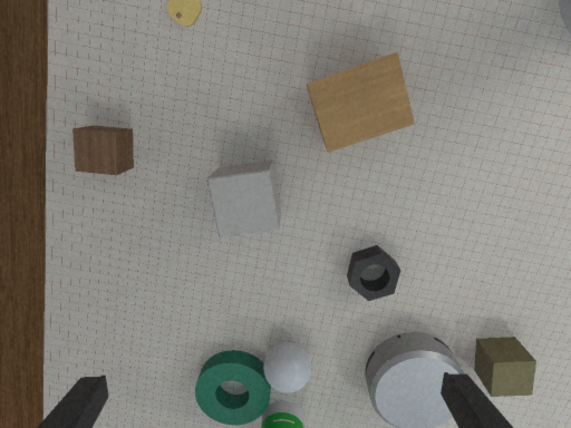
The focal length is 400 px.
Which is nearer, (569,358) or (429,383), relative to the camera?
(429,383)

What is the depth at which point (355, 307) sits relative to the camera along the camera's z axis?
364mm

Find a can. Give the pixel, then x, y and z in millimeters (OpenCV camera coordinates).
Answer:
(410, 380), at (108, 144, 344)

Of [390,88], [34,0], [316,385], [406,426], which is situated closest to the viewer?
[390,88]

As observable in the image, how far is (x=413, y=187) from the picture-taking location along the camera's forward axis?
0.330 metres

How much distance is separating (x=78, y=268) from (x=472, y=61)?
37.2cm

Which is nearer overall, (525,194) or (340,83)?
(340,83)

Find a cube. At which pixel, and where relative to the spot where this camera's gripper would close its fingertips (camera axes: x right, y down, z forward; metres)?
(504, 367), offset (0.187, 0.089, 0.241)

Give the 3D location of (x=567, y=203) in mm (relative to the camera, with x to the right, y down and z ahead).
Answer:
(233, -9, 330)

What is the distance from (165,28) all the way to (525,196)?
316 millimetres

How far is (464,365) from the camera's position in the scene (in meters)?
0.378

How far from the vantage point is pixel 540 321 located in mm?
362

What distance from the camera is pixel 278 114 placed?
1.039 feet

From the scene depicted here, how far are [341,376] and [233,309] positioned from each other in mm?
125

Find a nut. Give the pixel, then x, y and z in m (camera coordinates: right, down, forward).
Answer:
(379,283), at (0.082, 0.060, 0.346)

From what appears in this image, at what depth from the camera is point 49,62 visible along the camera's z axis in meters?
0.311

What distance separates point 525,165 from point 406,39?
140 millimetres

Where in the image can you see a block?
(361, 103)

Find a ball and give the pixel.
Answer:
[287, 367]

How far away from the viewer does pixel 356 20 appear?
295mm

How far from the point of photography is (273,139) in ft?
1.058

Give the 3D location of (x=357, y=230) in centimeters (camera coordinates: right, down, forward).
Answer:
(6.2, 1.4, 34.3)
